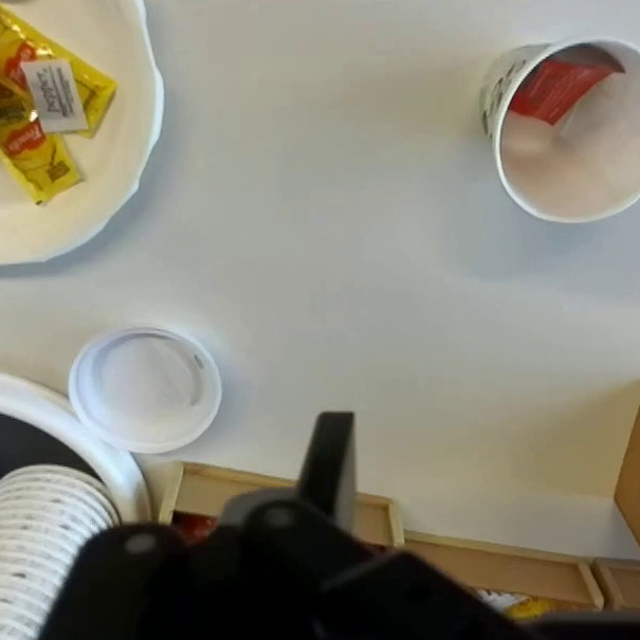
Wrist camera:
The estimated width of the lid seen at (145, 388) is 4in.
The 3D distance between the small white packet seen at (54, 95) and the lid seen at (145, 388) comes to 7in.
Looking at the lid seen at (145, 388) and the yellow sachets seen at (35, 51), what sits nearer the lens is the yellow sachets.
